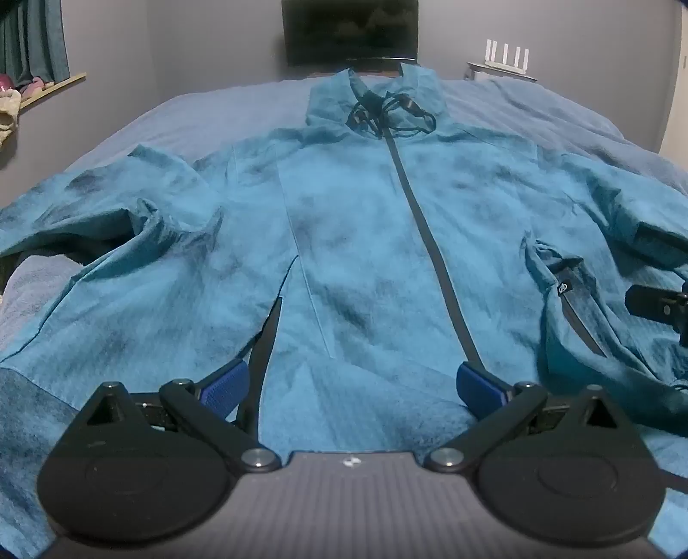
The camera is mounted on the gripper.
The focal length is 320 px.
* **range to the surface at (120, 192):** 35.3cm
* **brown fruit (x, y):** not visible
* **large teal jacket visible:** yep
